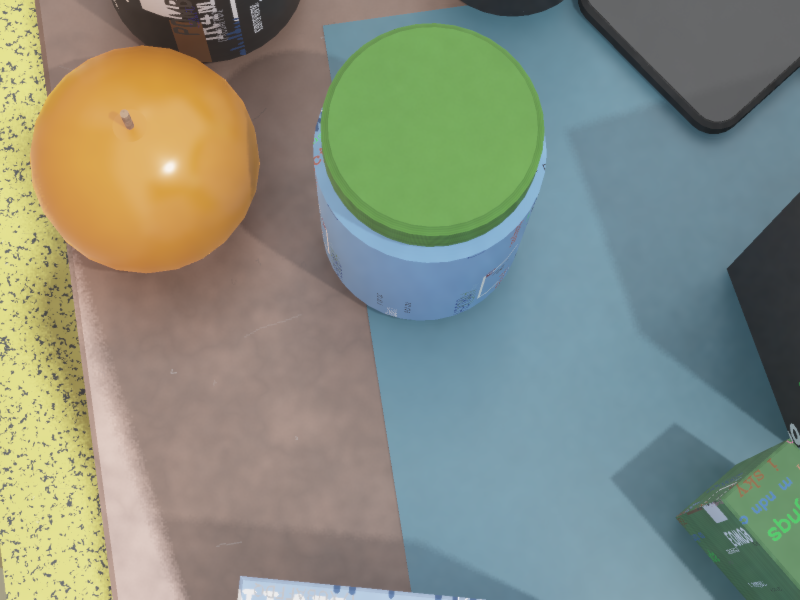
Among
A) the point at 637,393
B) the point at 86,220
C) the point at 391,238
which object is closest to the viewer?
the point at 391,238

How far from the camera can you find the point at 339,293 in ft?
1.61

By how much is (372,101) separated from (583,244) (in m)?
0.12

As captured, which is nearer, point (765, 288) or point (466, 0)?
point (765, 288)

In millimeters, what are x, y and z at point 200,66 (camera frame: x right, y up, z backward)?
(-60, 71, -455)

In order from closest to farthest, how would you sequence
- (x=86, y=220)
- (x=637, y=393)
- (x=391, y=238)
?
(x=391, y=238), (x=86, y=220), (x=637, y=393)

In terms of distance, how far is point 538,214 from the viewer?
496 millimetres

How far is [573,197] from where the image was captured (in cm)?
49.8

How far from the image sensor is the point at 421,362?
1.590 ft

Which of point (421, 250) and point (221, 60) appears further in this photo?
point (221, 60)

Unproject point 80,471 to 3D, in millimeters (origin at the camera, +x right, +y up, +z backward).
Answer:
(-232, -124, -1092)

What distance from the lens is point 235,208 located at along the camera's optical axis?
1.490ft

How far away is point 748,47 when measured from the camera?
0.50 m

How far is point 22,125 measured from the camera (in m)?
1.15

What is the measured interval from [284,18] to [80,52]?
0.231 feet

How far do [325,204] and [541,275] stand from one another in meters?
0.10

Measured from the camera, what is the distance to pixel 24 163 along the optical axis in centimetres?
114.3

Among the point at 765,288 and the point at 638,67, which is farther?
the point at 638,67

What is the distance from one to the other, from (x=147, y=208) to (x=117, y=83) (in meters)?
0.04

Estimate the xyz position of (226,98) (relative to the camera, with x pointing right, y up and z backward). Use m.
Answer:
(-0.052, 0.060, -0.451)

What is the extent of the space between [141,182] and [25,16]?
790 millimetres

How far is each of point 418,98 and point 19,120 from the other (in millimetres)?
813

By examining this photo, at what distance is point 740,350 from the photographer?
0.49 metres
